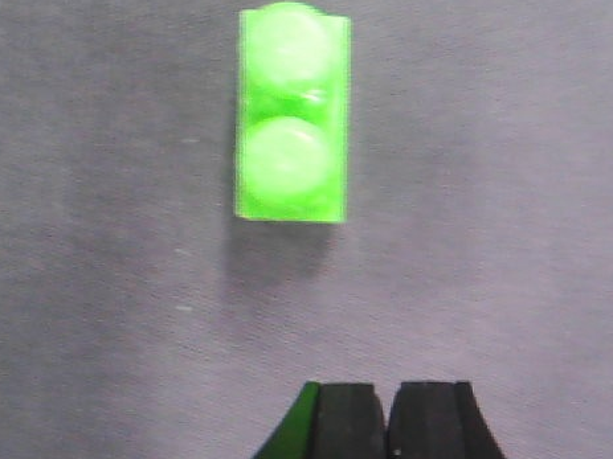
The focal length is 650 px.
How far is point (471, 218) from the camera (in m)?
0.224
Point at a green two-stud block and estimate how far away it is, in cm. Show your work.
Location: (293, 113)
Opposite edges: (290, 220), (296, 2)
Apparent size = sqrt((296 - 290)^2 + (220 - 2)^2) = 218 px
True size: about 6.4 cm
Distance = focal length * true size / apparent size = 650 * 6.4 / 218 = 19.1 cm
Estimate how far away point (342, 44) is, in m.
0.196
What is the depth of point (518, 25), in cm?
22.6
